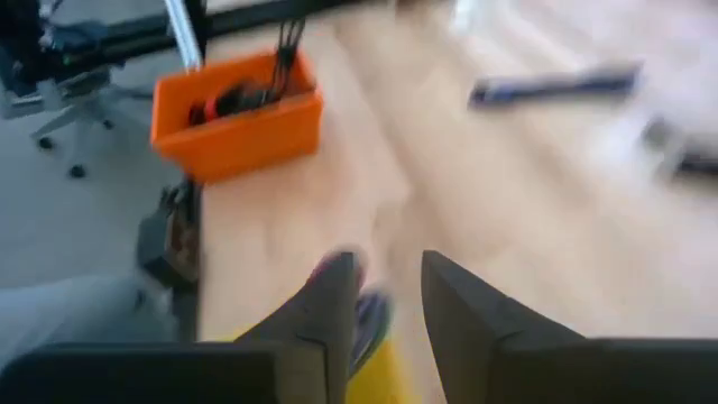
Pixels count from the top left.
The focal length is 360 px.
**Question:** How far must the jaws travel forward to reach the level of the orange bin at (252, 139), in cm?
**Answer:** 24.0 cm

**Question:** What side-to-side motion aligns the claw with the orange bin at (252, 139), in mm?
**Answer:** Left 106 mm

